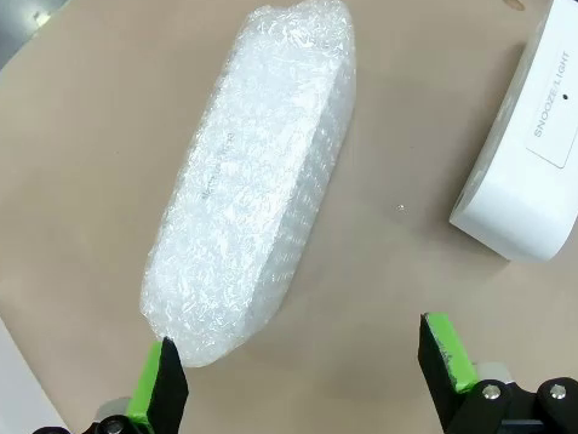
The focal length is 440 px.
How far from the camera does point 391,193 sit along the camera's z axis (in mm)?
244

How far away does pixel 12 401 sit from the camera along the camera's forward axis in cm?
21.8

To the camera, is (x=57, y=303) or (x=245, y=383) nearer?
(x=245, y=383)

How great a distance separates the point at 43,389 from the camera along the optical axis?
26.3 centimetres

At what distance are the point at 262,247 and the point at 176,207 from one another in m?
0.04

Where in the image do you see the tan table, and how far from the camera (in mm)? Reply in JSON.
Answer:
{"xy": [45, 155], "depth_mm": 281}

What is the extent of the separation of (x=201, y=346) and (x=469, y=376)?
116 millimetres

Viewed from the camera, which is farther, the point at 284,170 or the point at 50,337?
the point at 50,337

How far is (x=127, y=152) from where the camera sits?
0.27 m

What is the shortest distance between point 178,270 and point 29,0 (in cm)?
188.1

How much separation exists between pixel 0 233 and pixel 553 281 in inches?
14.87

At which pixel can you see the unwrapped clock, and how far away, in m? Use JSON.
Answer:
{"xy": [539, 146], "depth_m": 0.167}

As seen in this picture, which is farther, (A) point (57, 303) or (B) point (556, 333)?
(A) point (57, 303)

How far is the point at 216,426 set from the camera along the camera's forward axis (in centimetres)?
24.5

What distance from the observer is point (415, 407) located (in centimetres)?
22.9

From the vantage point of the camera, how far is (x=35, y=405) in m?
0.24

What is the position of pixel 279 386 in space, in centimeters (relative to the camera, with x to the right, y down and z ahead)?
(-0.5, 9.8, 24.2)

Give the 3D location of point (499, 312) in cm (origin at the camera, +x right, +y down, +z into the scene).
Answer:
(12.1, 5.5, 22.8)

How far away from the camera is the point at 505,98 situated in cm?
22.6
